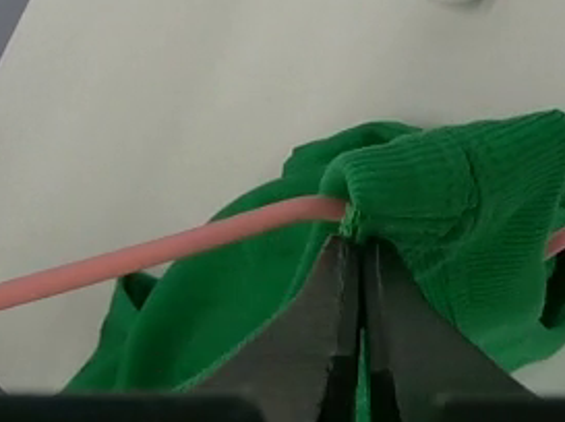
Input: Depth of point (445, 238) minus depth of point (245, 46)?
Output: -12.8 inches
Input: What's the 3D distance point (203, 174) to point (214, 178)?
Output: 0.3 inches
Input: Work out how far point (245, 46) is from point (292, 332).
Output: 15.6 inches
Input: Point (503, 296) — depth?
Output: 7.1 inches
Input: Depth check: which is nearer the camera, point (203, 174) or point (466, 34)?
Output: point (466, 34)
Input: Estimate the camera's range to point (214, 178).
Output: 18.5 inches
